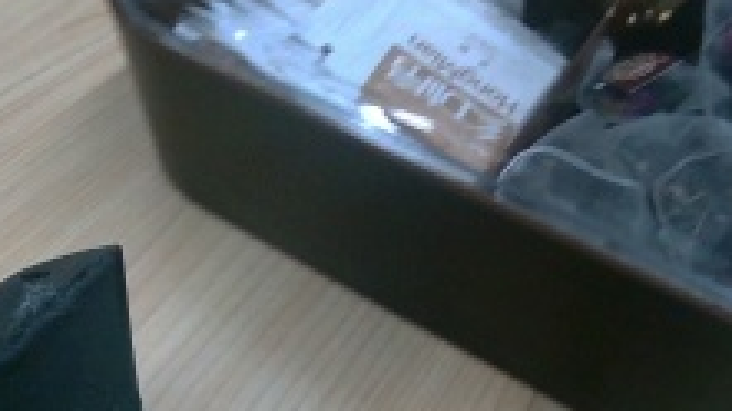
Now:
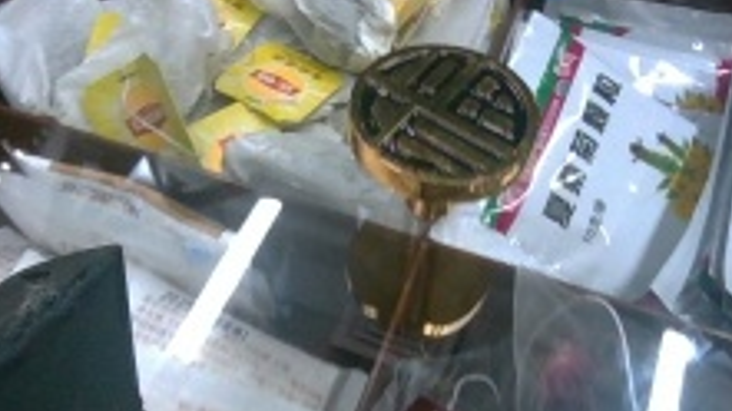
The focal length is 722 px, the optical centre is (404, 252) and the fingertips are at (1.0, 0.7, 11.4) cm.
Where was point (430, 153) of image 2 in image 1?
out of view
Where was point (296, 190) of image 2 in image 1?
out of view
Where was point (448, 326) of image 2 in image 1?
[655, 18]
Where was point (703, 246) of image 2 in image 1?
out of view
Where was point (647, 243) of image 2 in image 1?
out of view
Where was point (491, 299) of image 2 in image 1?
[689, 2]
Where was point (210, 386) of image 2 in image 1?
[489, 32]
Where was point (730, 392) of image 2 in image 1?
out of view
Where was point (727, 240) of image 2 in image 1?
out of view
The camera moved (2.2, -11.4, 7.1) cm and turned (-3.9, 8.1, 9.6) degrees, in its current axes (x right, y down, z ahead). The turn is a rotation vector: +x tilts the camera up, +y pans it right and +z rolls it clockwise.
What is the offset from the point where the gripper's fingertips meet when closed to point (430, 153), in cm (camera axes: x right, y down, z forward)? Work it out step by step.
Match in image 1: out of view, so can't triangulate
Depth by eye: about 11.7 cm
Right of the camera = (x - centre x) * depth / focal length = (430 - 404) * 11.7 / 722 = 0.4 cm
Down from the camera = (y - centre y) * depth / focal length = (153 - 252) * 11.7 / 722 = -1.6 cm
Offset = (right, down, depth) - fingertips = (0.4, -1.6, 11.7) - (1.0, 0.7, 11.4) = (-0.6, -2.3, 0.3) cm
Between the fingers? no
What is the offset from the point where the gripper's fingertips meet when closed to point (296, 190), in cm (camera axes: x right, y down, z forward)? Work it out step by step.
Match in image 1: out of view, so can't triangulate
Depth by eye: about 16.0 cm
Right of the camera = (x - centre x) * depth / focal length = (296 - 404) * 16.0 / 722 = -2.4 cm
Down from the camera = (y - centre y) * depth / focal length = (190 - 252) * 16.0 / 722 = -1.4 cm
Offset = (right, down, depth) - fingertips = (-2.4, -1.4, 16.0) - (1.0, 0.7, 11.4) = (-3.4, -2.1, 4.6) cm
Between the fingers? no
